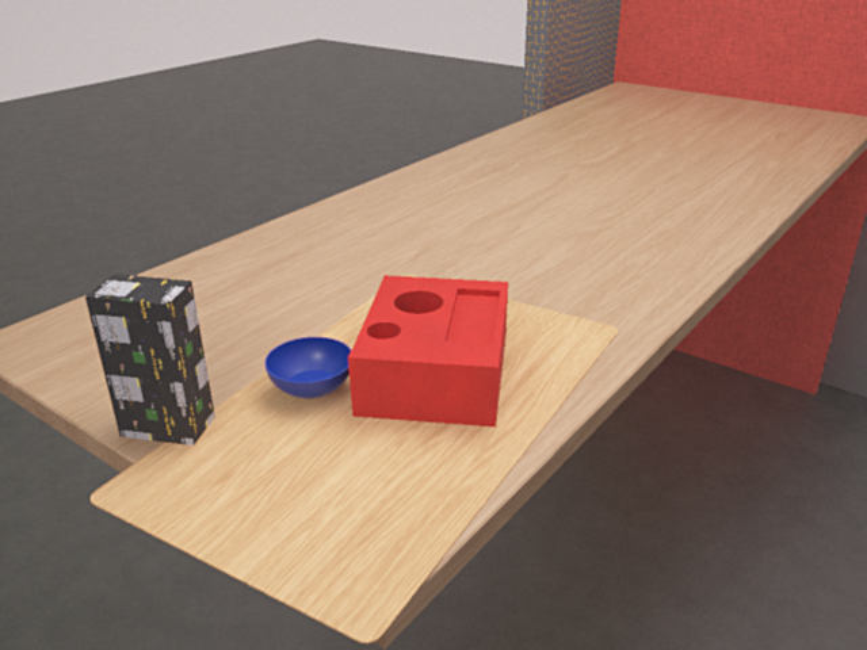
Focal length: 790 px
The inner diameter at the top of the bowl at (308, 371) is 3.3 inches.
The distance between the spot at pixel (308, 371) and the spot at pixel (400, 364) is 5.3 inches.
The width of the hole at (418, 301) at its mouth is 2.0 inches.
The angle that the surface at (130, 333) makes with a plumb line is 0 deg.
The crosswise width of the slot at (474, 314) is 1.8 inches.
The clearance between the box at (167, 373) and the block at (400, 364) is 5.1 inches.
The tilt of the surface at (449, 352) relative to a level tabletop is 0 deg.
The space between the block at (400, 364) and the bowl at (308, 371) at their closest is 0.3 inches.
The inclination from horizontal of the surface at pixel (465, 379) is 90 deg.
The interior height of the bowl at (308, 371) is 1.1 inches.
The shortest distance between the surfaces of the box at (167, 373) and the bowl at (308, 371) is 2.1 inches.
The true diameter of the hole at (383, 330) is 1.3 inches.
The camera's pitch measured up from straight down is 61 deg.
